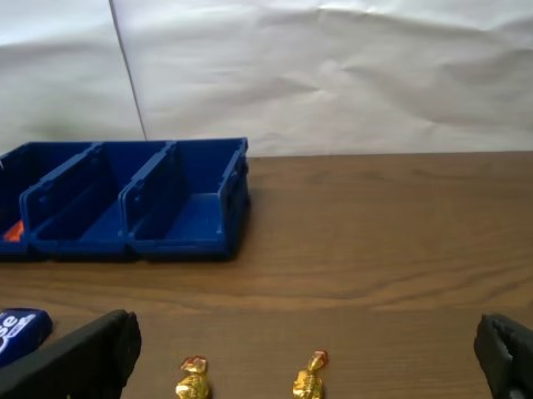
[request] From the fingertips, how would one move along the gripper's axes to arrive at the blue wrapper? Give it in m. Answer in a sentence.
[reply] The move is 0.230 m left, 0.146 m down and 0.113 m forward.
